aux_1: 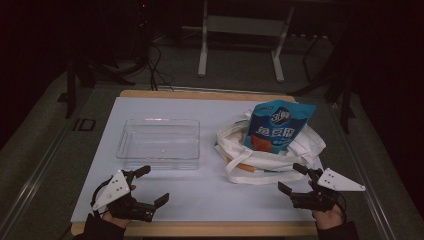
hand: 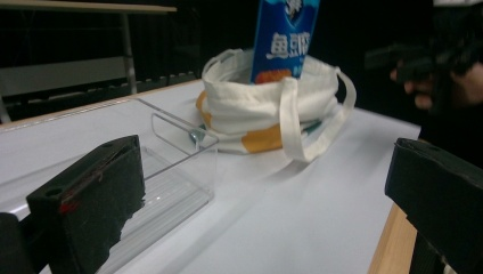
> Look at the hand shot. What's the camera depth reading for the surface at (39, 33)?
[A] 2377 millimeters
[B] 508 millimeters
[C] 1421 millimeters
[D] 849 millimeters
[C] 1421 millimeters
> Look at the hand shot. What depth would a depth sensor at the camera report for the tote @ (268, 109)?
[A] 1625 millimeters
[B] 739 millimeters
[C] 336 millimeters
[C] 336 millimeters
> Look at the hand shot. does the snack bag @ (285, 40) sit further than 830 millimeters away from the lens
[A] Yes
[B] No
[B] No
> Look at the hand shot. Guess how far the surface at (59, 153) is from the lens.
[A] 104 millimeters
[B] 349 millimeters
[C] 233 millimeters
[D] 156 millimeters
[B] 349 millimeters
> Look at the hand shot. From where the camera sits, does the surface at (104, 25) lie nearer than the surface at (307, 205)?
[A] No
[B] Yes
[A] No
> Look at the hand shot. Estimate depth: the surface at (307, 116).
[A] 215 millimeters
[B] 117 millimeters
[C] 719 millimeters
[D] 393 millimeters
[D] 393 millimeters
